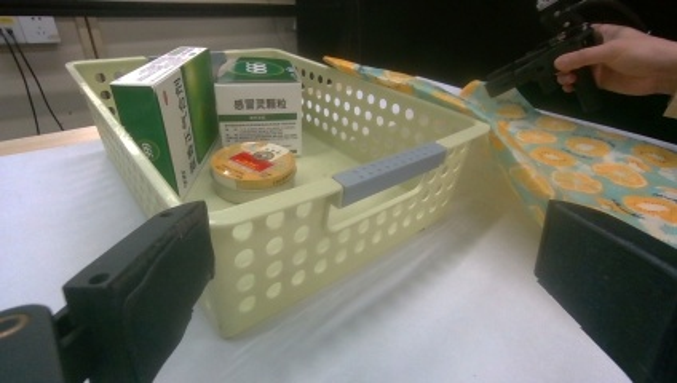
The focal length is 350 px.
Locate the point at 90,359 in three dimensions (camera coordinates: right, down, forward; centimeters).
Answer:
(-4.0, 2.7, 5.6)

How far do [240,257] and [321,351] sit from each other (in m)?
0.069

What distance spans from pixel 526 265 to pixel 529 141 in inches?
8.79

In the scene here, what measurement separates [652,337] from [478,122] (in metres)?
0.205

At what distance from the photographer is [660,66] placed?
1.285 feet

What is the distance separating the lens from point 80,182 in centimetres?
28.5

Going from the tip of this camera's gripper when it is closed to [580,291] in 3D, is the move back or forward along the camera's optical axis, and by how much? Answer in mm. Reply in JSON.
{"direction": "back", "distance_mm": 36}

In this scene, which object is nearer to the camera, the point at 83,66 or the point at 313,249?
the point at 313,249

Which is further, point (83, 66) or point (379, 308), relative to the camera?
point (83, 66)

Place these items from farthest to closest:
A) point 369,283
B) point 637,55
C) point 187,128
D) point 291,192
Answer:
point 637,55 > point 187,128 > point 369,283 > point 291,192

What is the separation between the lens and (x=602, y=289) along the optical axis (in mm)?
71

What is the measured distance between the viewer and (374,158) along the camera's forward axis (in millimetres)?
329

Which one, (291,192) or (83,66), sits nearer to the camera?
(291,192)

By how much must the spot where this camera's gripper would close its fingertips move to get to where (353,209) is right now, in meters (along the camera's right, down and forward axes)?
(0.002, 0.007, 0.165)

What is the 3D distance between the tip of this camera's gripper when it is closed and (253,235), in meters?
0.057

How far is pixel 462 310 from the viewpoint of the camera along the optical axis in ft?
0.672

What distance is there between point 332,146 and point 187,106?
149 millimetres

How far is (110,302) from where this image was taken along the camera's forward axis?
5.4cm

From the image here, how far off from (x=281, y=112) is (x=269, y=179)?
8.3 centimetres

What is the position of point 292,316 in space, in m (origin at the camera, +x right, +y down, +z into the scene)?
(-0.026, 0.070, 0.193)

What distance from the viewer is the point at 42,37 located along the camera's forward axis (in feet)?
3.674

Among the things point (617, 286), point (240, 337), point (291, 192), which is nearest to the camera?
point (617, 286)

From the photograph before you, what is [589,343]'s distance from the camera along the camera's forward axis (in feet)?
0.630

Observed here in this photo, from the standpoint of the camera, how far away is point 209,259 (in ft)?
0.300

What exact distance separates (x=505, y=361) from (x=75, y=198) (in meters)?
0.315

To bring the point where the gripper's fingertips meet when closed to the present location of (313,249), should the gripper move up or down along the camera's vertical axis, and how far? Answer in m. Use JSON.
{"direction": "down", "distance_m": 0.023}

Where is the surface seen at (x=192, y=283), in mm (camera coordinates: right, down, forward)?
(-34, 21, 81)
